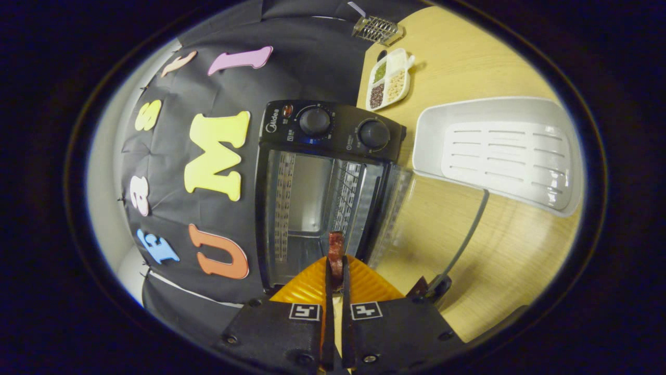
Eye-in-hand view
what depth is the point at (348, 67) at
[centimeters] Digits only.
51.3

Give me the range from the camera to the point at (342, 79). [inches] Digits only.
20.6

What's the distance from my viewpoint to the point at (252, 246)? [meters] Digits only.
0.576

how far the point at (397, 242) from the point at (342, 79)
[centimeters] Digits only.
66.5

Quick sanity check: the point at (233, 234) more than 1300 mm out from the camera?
No.

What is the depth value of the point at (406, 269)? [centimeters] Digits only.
20.1

